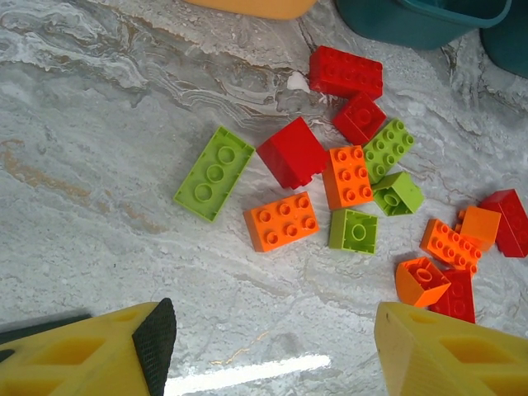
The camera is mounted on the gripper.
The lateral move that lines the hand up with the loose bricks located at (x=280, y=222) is 0.6 cm right.
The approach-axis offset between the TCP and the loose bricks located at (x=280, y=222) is 13.5 cm.
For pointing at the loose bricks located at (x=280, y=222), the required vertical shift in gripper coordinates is down.
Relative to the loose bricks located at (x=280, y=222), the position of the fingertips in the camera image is lower.
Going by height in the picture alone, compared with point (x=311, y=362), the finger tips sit higher.
